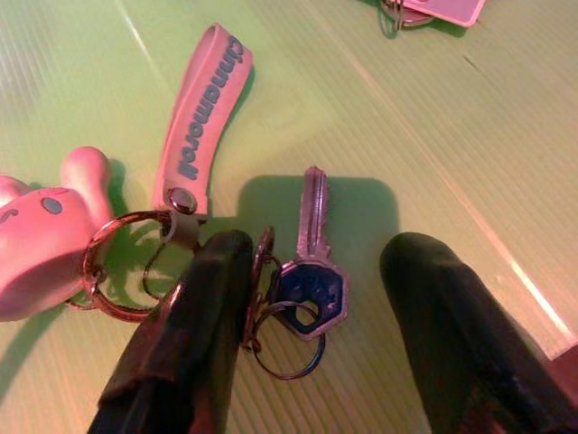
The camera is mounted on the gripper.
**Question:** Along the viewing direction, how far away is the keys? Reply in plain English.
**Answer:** 10.2 cm or so.

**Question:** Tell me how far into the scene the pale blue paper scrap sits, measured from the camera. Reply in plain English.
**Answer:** I can't answer that: there isn't a pale blue paper scrap in the photo.

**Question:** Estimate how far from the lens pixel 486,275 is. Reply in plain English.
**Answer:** It's about 10.7 cm away.

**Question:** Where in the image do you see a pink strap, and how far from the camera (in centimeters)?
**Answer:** 198,117, 11.9 cm

